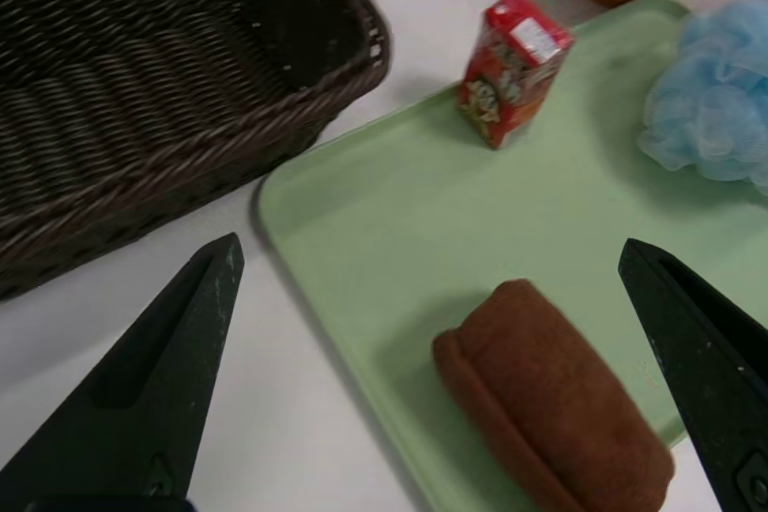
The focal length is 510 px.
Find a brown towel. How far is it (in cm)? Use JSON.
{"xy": [557, 410], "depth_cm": 23.8}
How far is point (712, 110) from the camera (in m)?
0.307
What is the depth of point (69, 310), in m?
0.299
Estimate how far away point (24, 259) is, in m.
0.215
